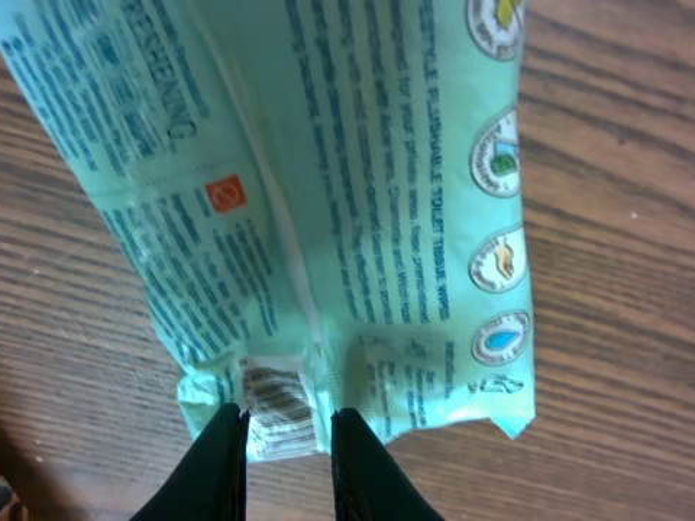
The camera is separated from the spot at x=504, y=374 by 95 mm.
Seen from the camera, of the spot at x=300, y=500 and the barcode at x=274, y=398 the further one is the spot at x=300, y=500.
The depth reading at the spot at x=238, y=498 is 83 mm.
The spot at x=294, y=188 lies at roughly 69 mm from the camera.
